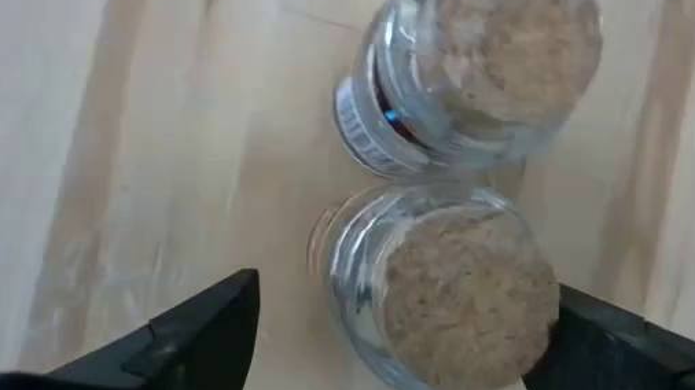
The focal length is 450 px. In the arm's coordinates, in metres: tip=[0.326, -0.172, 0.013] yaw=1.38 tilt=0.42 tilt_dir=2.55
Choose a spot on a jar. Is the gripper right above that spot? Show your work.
Jar: at (460, 92)
Spot straight below the gripper: (372, 284)
Gap right in the image ≈ 0.004 m
Gap up in the image ≈ 0.035 m
Image right, in the arm's axes = (cos(yaw), sin(yaw)) = (cos(1.38), sin(1.38)) = (0.190, 0.982)
Image up, in the arm's axes = (-sin(yaw), cos(yaw)) = (-0.982, 0.190)
Move = gap right × image right + gap up × image up = 0.004 × (0.190, 0.982) + 0.035 × (-0.982, 0.190) = (-0.034, 0.011) m
Goal = tip + move = (0.326, -0.172) + (-0.034, 0.011) = (0.292, -0.161) m
Distance to move = √((-0.034)² + 0.011²) = 0.036 m
Lined up (within 0.02 m)? 0.036 ≥ 0.02, so no
